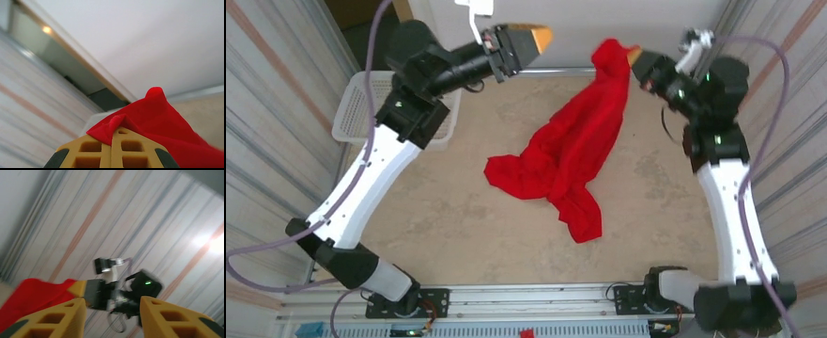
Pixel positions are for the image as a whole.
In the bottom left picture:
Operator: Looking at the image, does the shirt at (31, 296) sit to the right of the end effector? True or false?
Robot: False
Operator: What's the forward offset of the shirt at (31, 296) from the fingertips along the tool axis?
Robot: 0.126 m
